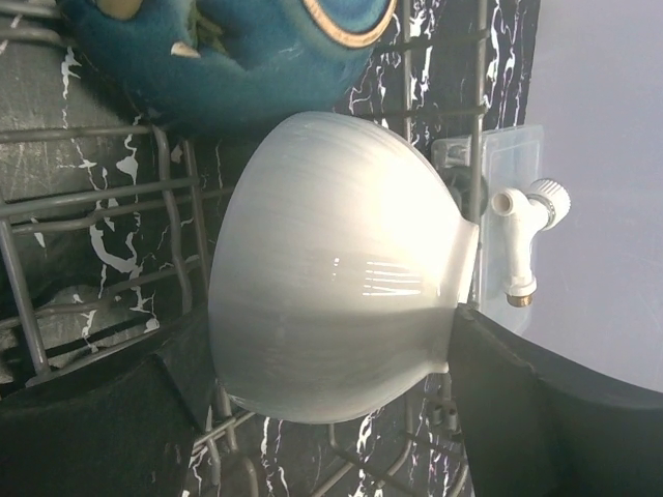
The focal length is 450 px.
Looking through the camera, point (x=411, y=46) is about 0.302 meters away.
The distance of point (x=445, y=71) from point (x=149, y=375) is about 0.324 meters.
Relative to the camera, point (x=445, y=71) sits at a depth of 0.343 meters.
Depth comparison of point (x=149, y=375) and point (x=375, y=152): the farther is point (x=375, y=152).
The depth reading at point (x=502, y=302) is 0.381 meters.
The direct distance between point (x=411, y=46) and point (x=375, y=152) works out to 0.204 meters.
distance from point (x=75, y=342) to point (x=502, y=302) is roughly 0.323 meters
